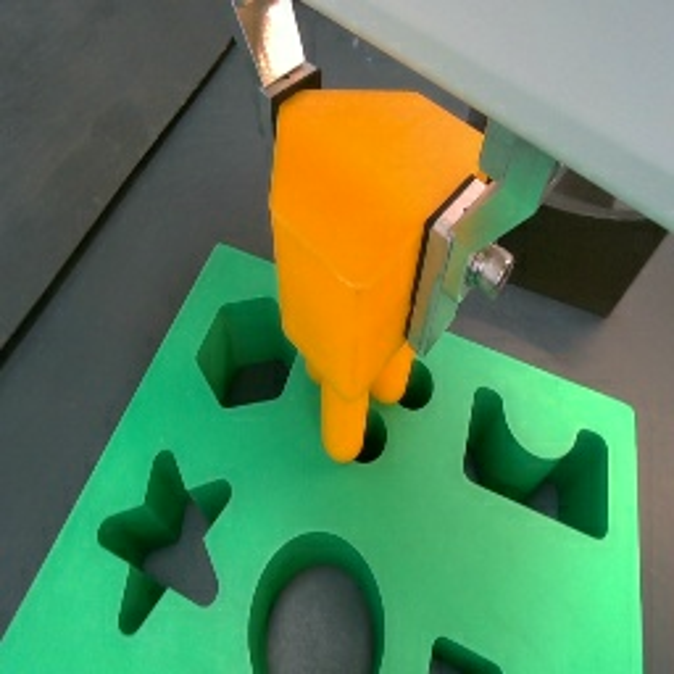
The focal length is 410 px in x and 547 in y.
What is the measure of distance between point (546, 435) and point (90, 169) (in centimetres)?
33.4

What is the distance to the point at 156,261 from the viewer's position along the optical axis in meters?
0.300

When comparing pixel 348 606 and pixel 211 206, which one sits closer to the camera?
pixel 348 606

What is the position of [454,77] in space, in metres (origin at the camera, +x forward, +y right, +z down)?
(0.073, 0.022, -0.035)

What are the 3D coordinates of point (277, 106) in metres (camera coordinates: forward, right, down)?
(0.130, -0.016, -0.055)

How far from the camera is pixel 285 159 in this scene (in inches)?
4.70

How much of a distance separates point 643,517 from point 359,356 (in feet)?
0.666

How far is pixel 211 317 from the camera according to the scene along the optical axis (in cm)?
21.7

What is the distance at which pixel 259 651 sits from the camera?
17.4 centimetres

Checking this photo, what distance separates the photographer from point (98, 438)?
24.2 centimetres

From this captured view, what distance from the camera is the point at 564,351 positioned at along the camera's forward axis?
265mm

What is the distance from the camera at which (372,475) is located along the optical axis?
181 millimetres

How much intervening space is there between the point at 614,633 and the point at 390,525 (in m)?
0.088

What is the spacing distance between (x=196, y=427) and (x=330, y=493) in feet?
0.218

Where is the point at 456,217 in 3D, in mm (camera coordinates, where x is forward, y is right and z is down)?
(105, 33, -24)

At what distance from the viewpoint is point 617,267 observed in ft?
0.820

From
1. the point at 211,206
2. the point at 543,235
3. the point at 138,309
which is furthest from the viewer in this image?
the point at 211,206

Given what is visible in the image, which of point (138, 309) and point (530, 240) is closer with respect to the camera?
point (530, 240)

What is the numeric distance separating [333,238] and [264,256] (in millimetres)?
203

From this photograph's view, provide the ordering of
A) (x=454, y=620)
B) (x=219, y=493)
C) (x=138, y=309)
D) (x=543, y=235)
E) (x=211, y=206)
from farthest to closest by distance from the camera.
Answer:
1. (x=211, y=206)
2. (x=138, y=309)
3. (x=543, y=235)
4. (x=219, y=493)
5. (x=454, y=620)

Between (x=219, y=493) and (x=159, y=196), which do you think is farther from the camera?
(x=159, y=196)

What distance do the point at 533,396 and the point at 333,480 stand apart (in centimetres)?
10.1

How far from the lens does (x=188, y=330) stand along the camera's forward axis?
0.700ft
